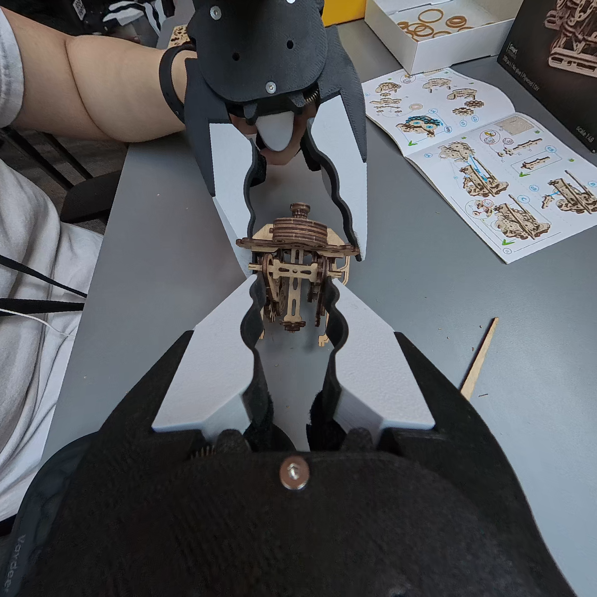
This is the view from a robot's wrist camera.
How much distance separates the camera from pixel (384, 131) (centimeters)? The depth is 29.5 centimeters.
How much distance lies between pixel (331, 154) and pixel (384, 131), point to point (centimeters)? About 19.1 centimeters.
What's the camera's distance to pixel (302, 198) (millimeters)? That's 265 millimeters.
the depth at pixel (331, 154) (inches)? About 6.2 inches.
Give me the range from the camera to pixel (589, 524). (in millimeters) Roughly 139 millimeters from the viewpoint.
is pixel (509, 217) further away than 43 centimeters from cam no
